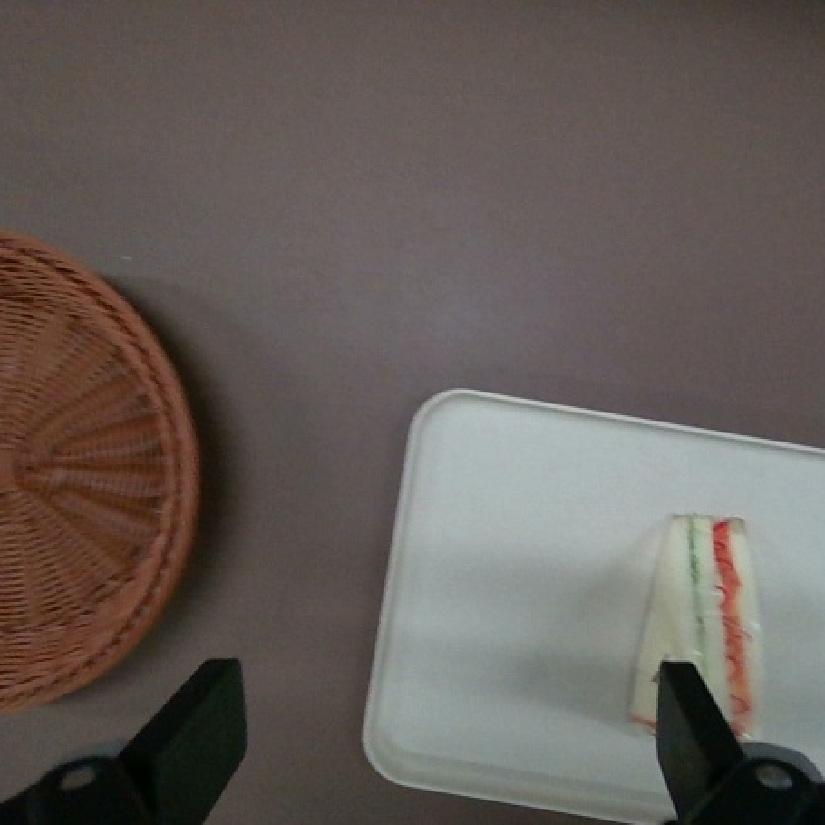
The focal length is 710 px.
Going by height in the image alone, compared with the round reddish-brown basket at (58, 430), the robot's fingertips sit lower.
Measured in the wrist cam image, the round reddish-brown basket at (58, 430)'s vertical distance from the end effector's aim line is 0.5 inches up.
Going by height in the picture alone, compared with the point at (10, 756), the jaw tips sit higher.
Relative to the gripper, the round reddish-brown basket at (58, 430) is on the left.
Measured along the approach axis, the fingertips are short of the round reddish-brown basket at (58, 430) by 11.7 inches.
